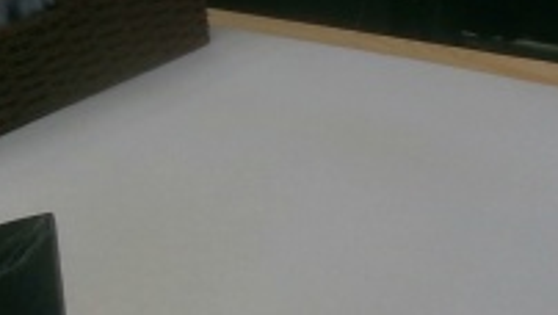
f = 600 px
Q: If I'm looking through this camera, how far away is point (498, 247)?
A) 0.282 m B) 0.409 m
A: A
Q: Compute the depth of point (150, 23) in camera coordinates.
A) 0.507 m B) 0.319 m
A: A
Q: what is distance between point (551, 139) and point (64, 194)
A) 0.159 m B) 0.296 m
A: B
Q: What's the depth of point (277, 48) in this frame?
A) 1.065 m B) 0.549 m
A: B
